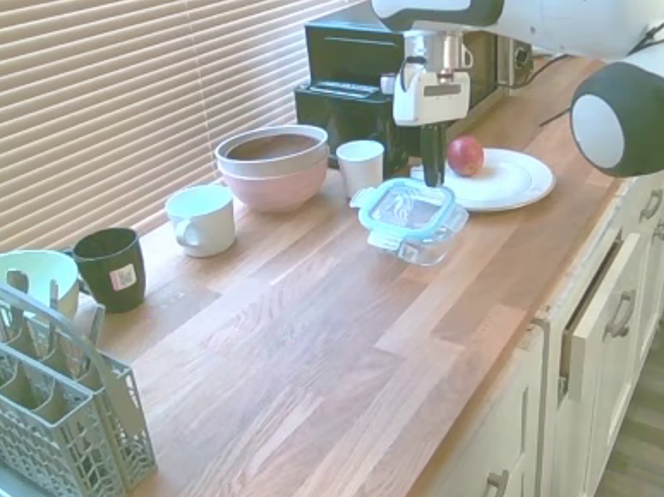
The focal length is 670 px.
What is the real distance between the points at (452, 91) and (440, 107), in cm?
5.2
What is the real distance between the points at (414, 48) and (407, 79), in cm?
6.7
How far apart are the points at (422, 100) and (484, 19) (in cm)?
24.3
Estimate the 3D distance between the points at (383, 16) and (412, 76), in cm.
10.2
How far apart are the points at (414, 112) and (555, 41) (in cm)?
27.7
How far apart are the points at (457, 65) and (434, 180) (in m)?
0.177
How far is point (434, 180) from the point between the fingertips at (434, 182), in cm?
1.0
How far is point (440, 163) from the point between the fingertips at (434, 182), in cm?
3.2
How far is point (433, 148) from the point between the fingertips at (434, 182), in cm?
5.9
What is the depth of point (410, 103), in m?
0.931
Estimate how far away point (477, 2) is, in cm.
72.3
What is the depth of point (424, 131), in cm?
101.1
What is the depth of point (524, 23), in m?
0.708
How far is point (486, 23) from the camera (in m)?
0.729
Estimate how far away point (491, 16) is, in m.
0.717
